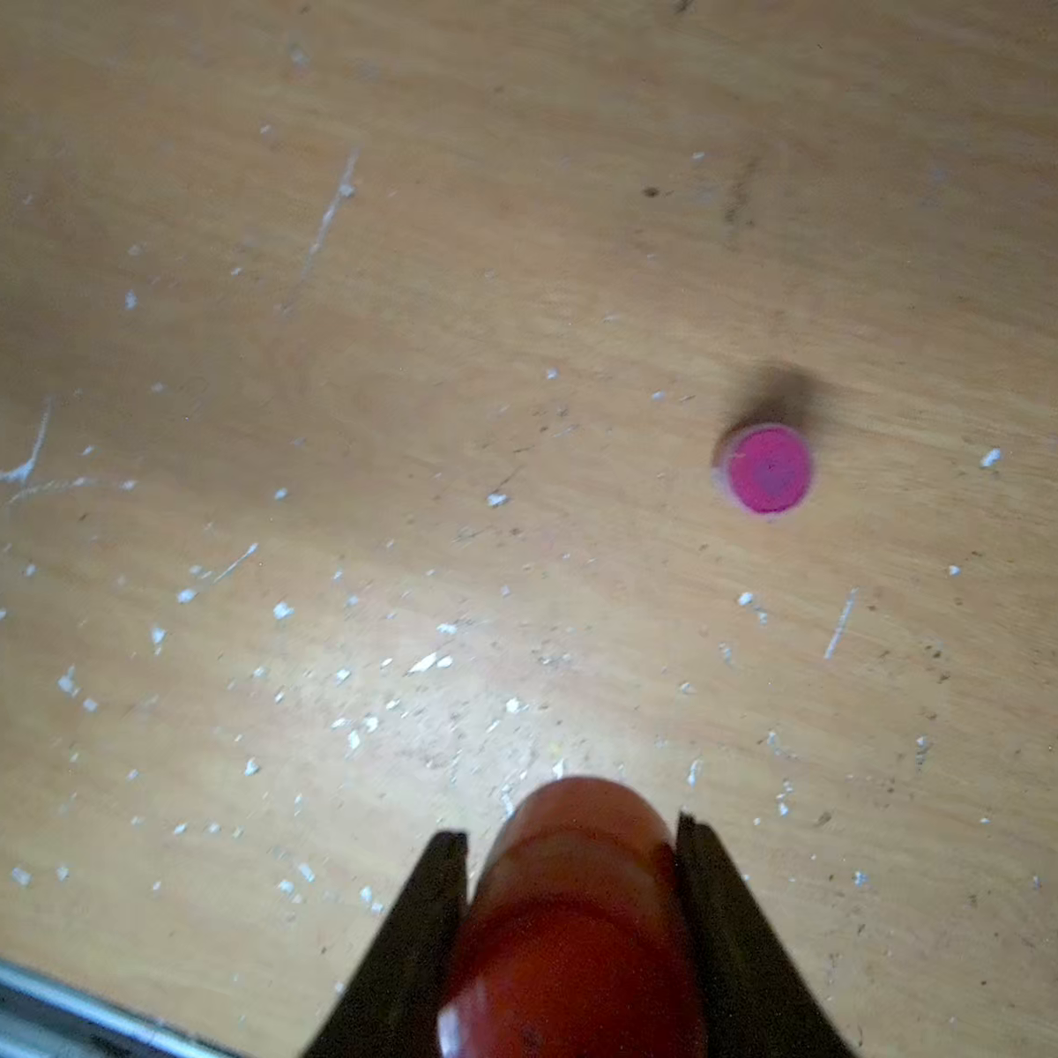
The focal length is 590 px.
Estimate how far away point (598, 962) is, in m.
0.069
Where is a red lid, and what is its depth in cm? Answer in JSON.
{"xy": [762, 465], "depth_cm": 21.7}
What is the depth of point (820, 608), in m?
0.257
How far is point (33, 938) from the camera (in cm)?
32.2
